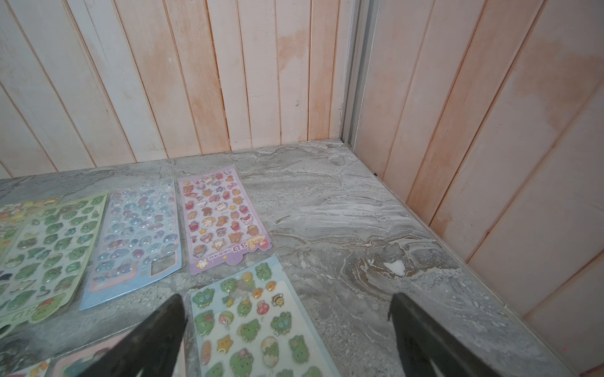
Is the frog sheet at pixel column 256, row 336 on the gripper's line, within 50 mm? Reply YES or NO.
NO.
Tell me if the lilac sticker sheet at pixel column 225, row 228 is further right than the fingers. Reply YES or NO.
NO.
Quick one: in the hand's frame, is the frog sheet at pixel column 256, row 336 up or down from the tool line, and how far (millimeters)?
Move 107 mm down.
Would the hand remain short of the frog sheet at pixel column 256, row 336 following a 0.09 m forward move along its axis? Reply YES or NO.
NO.
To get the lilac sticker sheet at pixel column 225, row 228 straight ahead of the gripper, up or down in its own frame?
Go down.
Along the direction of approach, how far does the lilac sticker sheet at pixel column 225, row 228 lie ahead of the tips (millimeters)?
169 mm from the fingertips.
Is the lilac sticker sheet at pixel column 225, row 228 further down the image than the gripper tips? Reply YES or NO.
NO.
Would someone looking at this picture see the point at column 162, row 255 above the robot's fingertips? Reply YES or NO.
YES.
